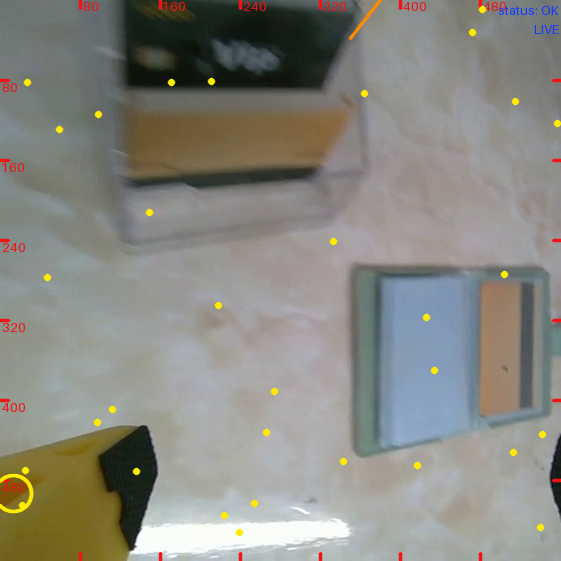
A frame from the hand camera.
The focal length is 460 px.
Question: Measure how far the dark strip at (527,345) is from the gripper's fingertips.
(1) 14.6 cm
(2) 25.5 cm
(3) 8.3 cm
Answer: 2

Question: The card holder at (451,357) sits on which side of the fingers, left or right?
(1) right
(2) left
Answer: 1

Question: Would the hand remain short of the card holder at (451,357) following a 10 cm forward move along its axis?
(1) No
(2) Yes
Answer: 2

